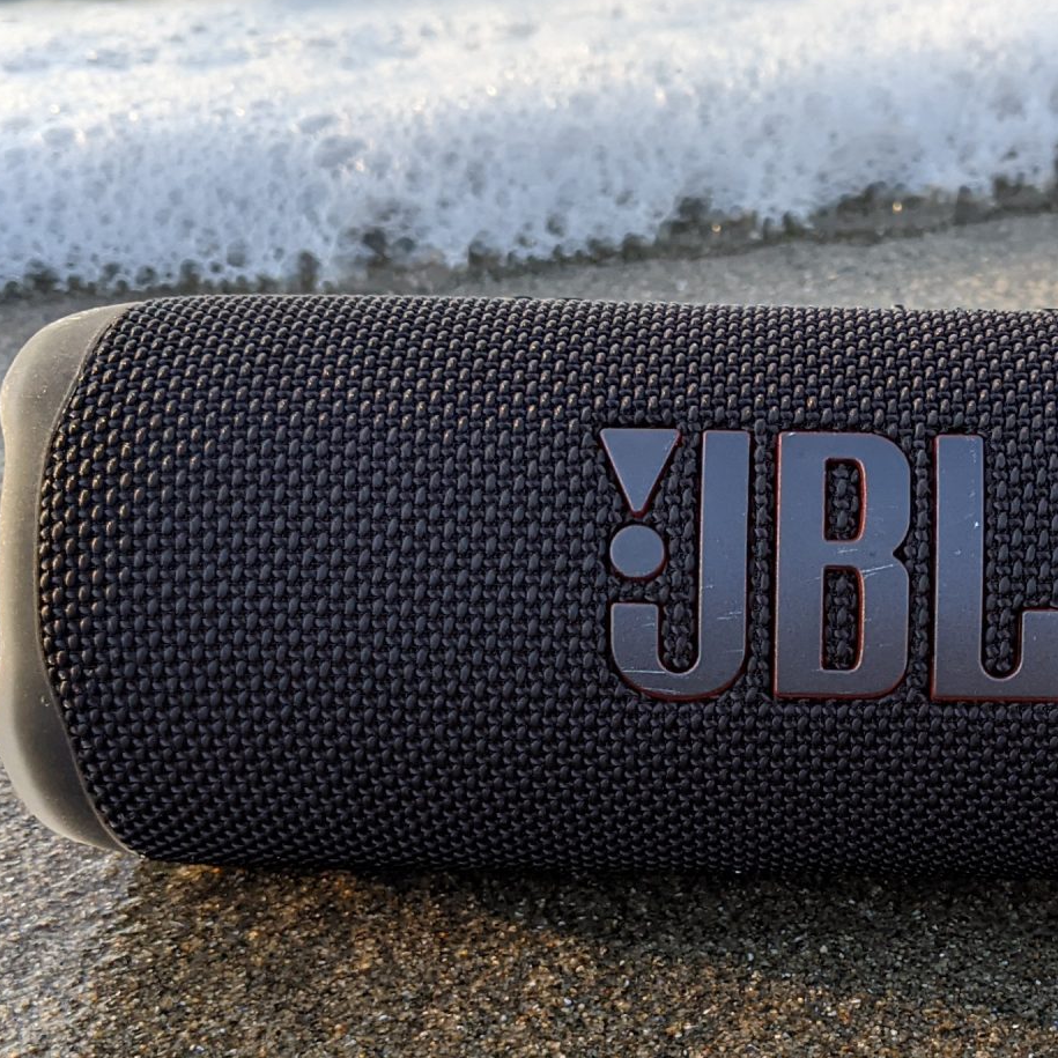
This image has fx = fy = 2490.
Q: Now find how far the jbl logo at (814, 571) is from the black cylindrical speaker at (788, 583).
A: The distance is about 0.3 centimeters.
